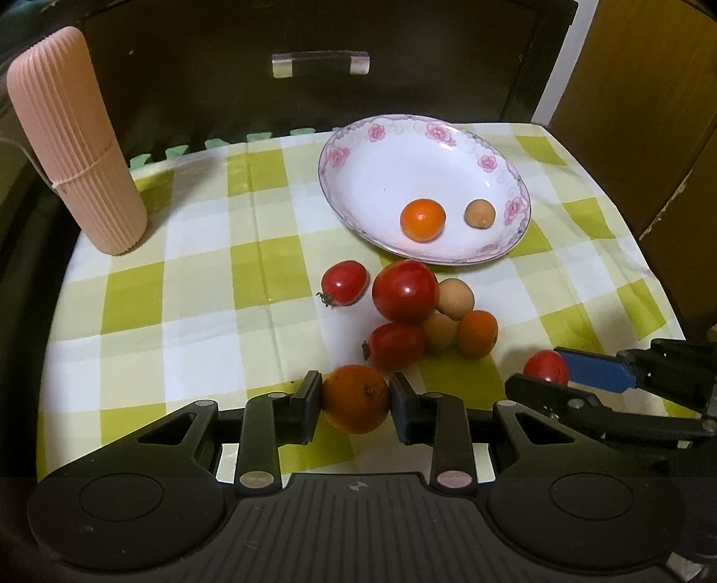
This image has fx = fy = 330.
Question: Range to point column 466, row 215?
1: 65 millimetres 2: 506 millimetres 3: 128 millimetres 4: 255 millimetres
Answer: 4

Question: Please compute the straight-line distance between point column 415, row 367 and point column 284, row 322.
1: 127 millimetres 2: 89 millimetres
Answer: 2

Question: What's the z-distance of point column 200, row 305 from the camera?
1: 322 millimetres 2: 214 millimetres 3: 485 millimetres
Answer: 2

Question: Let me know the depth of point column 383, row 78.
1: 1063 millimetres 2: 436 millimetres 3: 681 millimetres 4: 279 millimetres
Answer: 4

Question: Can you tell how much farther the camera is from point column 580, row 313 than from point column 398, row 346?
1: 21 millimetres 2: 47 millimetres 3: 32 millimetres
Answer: 2

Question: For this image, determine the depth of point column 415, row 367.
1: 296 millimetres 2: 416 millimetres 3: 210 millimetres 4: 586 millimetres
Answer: 3

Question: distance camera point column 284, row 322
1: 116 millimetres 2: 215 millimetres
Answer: 2

